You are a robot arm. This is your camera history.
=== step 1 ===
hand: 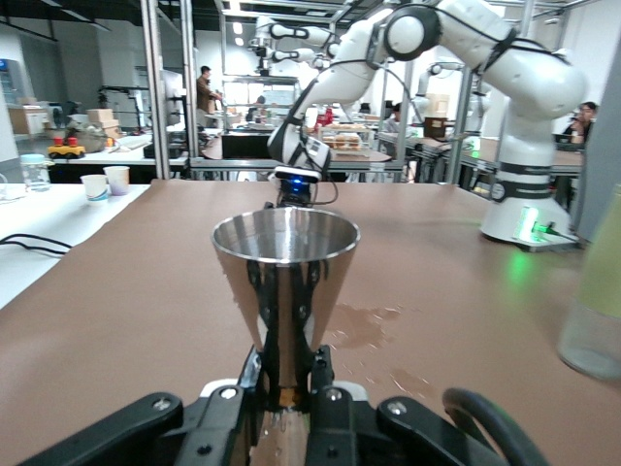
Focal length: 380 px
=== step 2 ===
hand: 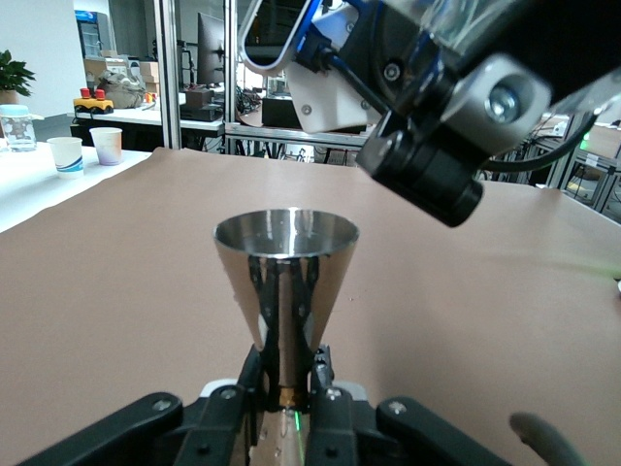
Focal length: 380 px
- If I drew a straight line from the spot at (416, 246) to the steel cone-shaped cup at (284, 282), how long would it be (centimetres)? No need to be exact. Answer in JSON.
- {"answer_cm": 59}
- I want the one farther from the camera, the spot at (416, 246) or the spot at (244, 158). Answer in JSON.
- {"answer": "spot at (244, 158)"}
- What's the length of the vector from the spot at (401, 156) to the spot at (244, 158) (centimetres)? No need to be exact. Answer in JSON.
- {"answer_cm": 103}
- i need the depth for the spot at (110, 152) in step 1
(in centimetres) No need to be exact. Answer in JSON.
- {"answer_cm": 213}
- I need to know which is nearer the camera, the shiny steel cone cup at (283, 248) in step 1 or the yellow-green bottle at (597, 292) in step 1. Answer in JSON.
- {"answer": "shiny steel cone cup"}
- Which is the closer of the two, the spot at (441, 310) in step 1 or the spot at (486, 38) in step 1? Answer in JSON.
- {"answer": "spot at (441, 310) in step 1"}
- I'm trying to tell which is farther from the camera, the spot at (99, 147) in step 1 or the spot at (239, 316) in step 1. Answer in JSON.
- {"answer": "spot at (99, 147) in step 1"}
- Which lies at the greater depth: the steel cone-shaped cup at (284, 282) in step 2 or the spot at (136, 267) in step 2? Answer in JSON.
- {"answer": "spot at (136, 267) in step 2"}
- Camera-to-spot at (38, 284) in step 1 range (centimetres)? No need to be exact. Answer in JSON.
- {"answer_cm": 63}
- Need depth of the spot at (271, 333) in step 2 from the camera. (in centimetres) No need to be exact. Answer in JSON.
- {"answer_cm": 12}
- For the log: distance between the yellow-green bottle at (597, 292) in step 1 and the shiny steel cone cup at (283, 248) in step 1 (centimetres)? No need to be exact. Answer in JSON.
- {"answer_cm": 47}
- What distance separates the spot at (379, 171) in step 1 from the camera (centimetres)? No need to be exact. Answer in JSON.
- {"answer_cm": 216}
